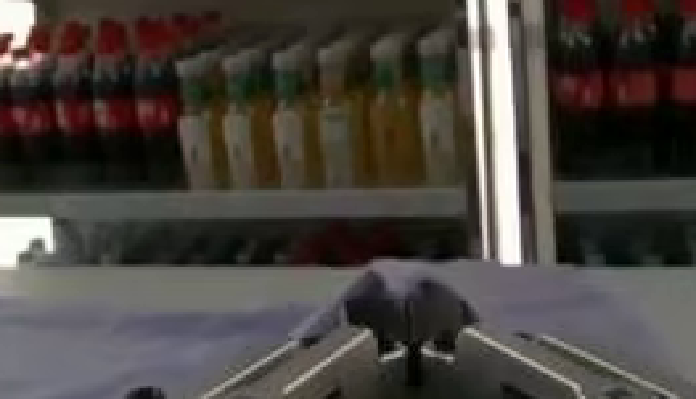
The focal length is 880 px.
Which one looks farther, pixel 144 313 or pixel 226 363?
pixel 144 313

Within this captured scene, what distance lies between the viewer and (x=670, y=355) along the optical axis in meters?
0.496

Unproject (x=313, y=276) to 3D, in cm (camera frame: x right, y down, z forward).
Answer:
(-2.6, 5.7, 68.0)

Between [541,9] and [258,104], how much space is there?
429mm

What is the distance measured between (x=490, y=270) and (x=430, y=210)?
53.9cm

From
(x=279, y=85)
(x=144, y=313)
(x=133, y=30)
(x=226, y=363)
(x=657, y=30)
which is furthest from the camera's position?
(x=133, y=30)

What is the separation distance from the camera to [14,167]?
4.665 feet

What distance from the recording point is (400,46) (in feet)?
3.916

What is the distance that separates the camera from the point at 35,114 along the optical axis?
1.370 metres

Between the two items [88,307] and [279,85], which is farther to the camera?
[279,85]

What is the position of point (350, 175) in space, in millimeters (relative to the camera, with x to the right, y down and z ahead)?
(5, -35, 1233)

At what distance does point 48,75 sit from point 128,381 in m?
0.936

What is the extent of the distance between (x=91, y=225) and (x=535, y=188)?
0.873 metres

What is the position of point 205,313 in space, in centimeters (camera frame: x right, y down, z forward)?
(-9.8, 7.7, 62.0)

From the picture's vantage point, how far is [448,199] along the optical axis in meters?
1.168

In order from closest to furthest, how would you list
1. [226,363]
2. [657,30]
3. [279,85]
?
[226,363] → [657,30] → [279,85]

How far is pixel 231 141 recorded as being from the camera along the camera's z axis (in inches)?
50.30

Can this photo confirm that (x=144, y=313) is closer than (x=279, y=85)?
Yes

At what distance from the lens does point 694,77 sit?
1064 millimetres

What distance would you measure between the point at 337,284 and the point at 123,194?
747 millimetres

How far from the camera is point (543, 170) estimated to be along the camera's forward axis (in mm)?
1109

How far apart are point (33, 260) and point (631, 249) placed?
3.369ft

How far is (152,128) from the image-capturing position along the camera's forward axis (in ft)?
4.320
